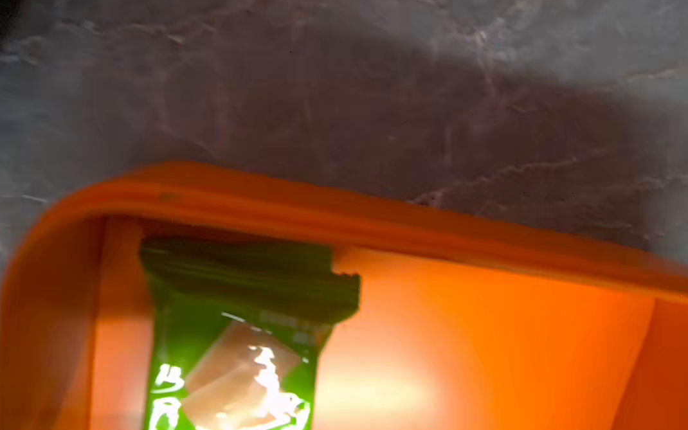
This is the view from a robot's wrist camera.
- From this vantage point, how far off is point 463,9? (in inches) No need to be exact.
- approximately 5 in
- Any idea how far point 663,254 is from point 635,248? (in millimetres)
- approximately 11 mm
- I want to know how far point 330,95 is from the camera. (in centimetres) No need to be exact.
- approximately 13 cm
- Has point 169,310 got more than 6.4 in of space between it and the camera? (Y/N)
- N
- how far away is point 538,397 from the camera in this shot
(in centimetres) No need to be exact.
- approximately 16 cm
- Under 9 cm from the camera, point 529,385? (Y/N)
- N
